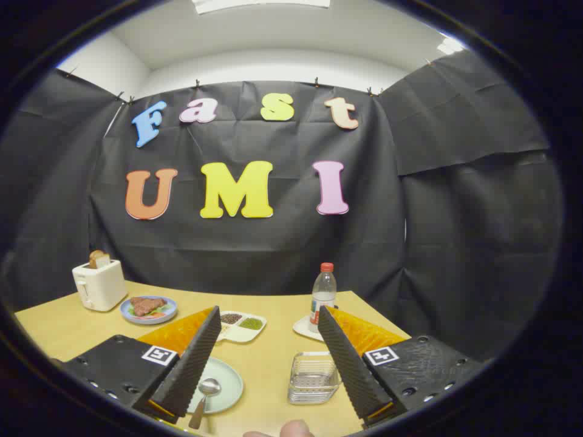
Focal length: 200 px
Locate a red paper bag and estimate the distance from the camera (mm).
I can't see the red paper bag here.
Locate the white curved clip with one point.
There isn't a white curved clip in this view.
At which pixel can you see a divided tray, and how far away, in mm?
(242, 325), 453 mm
